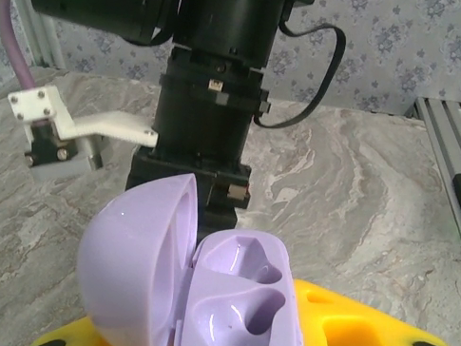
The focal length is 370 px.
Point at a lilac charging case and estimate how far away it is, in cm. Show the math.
Location: (220, 304)
Edges: (80, 282), (293, 282)
Size in pixels = 293 - 80 = 213 px
True size ~ 3.7 cm
Depth = focal length * true size / size in pixels = 370 * 3.7 / 213 = 6.4 cm
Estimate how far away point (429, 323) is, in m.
0.340
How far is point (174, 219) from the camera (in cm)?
6.5
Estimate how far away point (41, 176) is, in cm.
19.2
